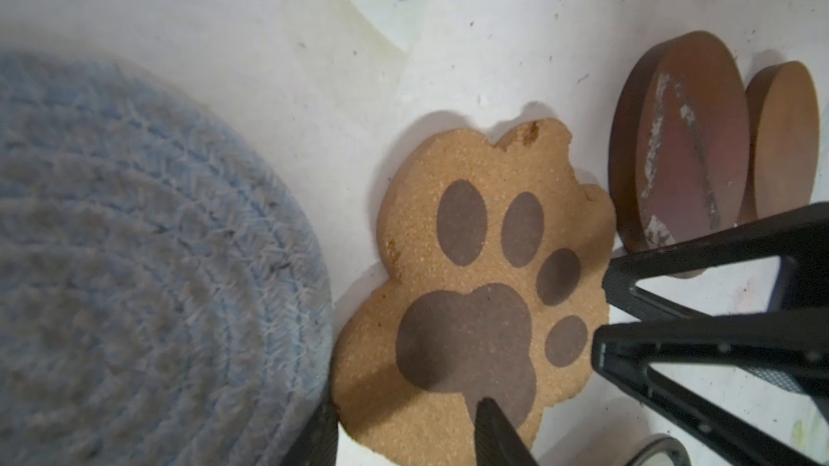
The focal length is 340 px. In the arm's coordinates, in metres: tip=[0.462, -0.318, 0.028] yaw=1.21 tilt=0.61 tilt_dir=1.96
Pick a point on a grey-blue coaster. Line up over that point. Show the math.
Grey-blue coaster: at (96, 277)
Where the gripper would land: (396, 411)
Gap right in the picture ≈ -0.065 m
Gap up in the picture ≈ 0.044 m
Picture right, in the arm's axes = (cos(yaw), sin(yaw)) = (cos(1.21), sin(1.21)) = (0.353, 0.936)
Picture up, in the arm's axes = (-sin(yaw), cos(yaw)) = (-0.936, 0.353)
Move = gap right * picture right + gap up * picture up = -0.065 * (0.353, 0.936) + 0.044 * (-0.936, 0.353) = (-0.064, -0.045) m
New position = tip + move = (0.462, -0.318) + (-0.064, -0.045) = (0.398, -0.363) m
Distance to move = sqrt((-0.064)^2 + (-0.045)^2) = 0.078 m
Lined up to begin with (within 0.02 m)? 0.078 >= 0.02, so no
